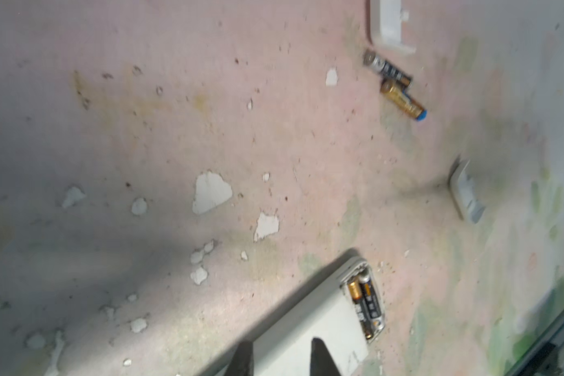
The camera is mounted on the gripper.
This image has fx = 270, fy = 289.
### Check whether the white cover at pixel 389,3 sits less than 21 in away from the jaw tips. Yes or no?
Yes.

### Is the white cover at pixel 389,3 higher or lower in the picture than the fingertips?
Higher.

